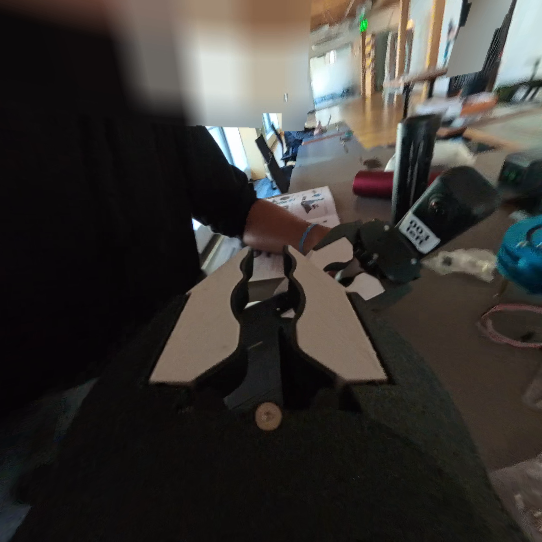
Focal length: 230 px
distance from camera to point <26, 507>?
A: 17.4 centimeters B: 65.3 centimeters C: 33.7 centimeters D: 9.0 centimeters
A
distance camera the grey-brown worktop at <440, 366>
A: 34.5 centimeters B: 23.3 centimeters
B
In this picture, how far from the camera is point <422, 111>?
A: 252.2 centimeters B: 865.2 centimeters C: 380.3 centimeters D: 573.6 centimeters
A
Estimate depth: point <467, 376>.
A: 10.5 centimeters B: 5.0 centimeters C: 22.1 centimeters D: 46.6 centimeters
C
what is distance of point <197, 342> to the camera
A: 3.6 centimeters B: 7.4 centimeters C: 15.0 centimeters
B
Which is nearest the camera out of point <398, 135> and point <142, 146>?
A: point <142, 146> B: point <398, 135>
A
How far is point <78, 443> from where the picture was taken?
A: 9.1 centimeters B: 5.1 centimeters C: 29.6 centimeters D: 16.4 centimeters
B
